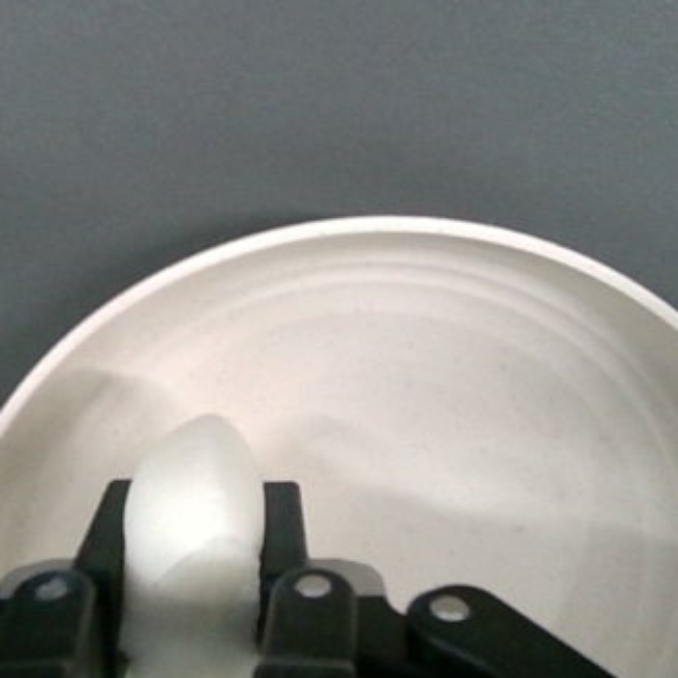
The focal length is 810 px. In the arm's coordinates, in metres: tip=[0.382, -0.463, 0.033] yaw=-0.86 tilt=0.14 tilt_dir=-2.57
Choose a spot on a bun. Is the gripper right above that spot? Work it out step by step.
Bun: pixel (190, 554)
Where the gripper would land: (205, 563)
Offset right in the picture ≈ 0.001 m
Offset up in the picture ≈ 0.026 m
Picture right, in the arm's axes = (cos(yaw), sin(yaw)) = (cos(-0.86), sin(-0.86)) = (0.652, -0.758)
Picture up, in the arm's axes = (-sin(yaw), cos(yaw)) = (0.758, 0.652)
Move = offset right · picture right + offset up · picture up = 0.001 · (0.652, -0.758) + 0.026 · (0.758, 0.652) = (0.020, 0.016) m
Goal = tip + move = (0.382, -0.463) + (0.020, 0.016) = (0.402, -0.447) m
Length of the move = √(0.020² + 0.016²) = 0.026 m
Lined up (within 0.02 m)? 0.026 ≥ 0.02, so no
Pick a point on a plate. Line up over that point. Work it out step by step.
Plate: pixel (518, 396)
Where the gripper would land: (205, 563)
Offset right in the picture ≈ 0.073 m
Offset up in the picture ≈ 0.020 m
Picture right, in the arm's axes = (cos(yaw), sin(yaw)) = (cos(-0.86), sin(-0.86)) = (0.652, -0.758)
Picture up, in the arm's axes = (-sin(yaw), cos(yaw)) = (0.758, 0.652)
Move = offset right · picture right + offset up · picture up = 0.073 · (0.652, -0.758) + 0.020 · (0.758, 0.652) = (0.063, -0.042) m
Goal = tip + move = (0.382, -0.463) + (0.063, -0.042) = (0.445, -0.505) m
Length of the move = √(0.063² + (-0.042)²) = 0.076 m
Lined up to begin with (within 0.02 m)? 0.076 ≥ 0.02, so no
